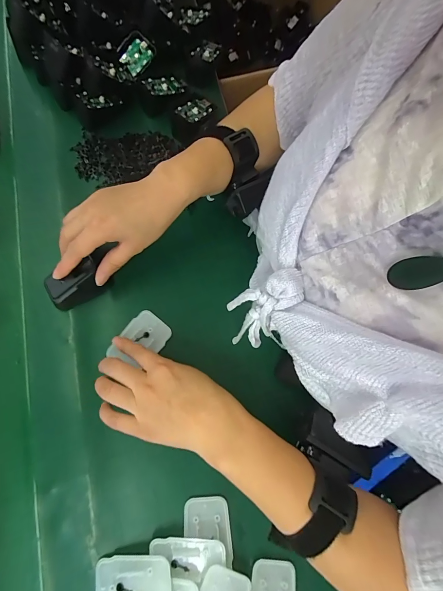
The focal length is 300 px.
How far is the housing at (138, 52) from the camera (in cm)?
42.4
